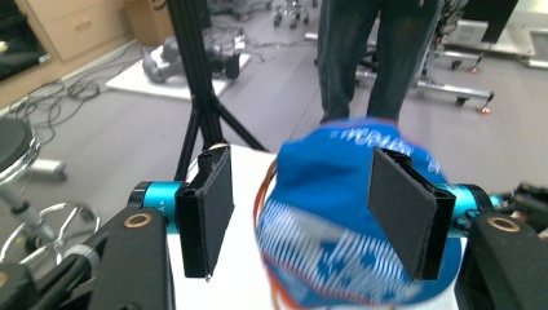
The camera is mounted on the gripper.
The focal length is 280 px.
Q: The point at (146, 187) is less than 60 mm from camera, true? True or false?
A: False
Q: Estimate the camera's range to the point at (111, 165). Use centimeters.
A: The z-distance from the camera to the point at (111, 165) is 145.8 cm.
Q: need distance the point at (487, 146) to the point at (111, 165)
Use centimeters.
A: The point at (487, 146) and the point at (111, 165) are 197.2 cm apart.
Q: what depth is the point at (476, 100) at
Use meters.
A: From the viewpoint of this photo, the point at (476, 100) is 1.775 m away.
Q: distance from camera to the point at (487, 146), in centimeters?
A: Looking through the camera, the point at (487, 146) is about 146.1 cm away.
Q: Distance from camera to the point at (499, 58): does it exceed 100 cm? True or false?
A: True
